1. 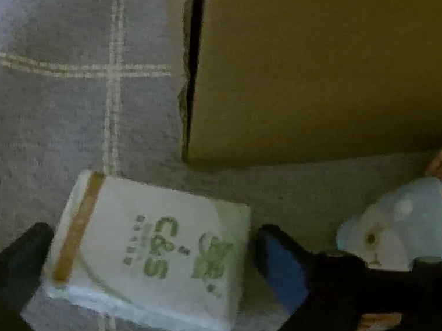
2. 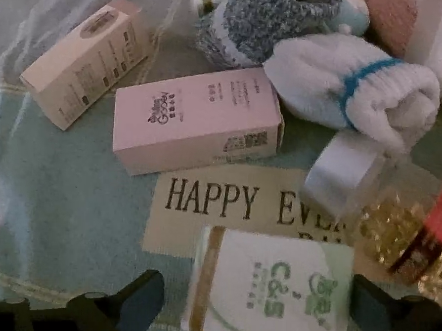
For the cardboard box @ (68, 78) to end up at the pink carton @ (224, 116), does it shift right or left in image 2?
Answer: right
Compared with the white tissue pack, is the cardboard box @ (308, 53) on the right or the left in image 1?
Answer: right
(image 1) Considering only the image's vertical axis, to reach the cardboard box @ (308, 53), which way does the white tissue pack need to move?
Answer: up
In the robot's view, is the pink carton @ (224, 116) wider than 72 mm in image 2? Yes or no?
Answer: no
